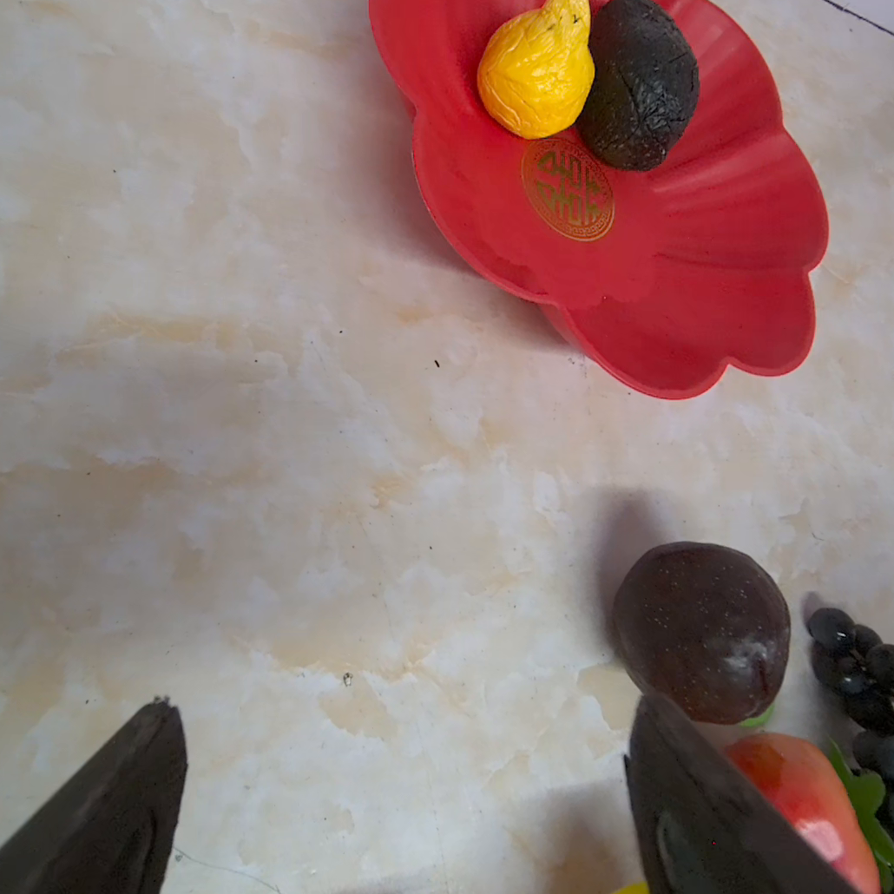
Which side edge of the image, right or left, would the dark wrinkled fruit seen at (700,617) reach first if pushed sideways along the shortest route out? right
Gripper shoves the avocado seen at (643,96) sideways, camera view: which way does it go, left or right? right
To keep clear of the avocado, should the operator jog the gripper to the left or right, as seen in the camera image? left
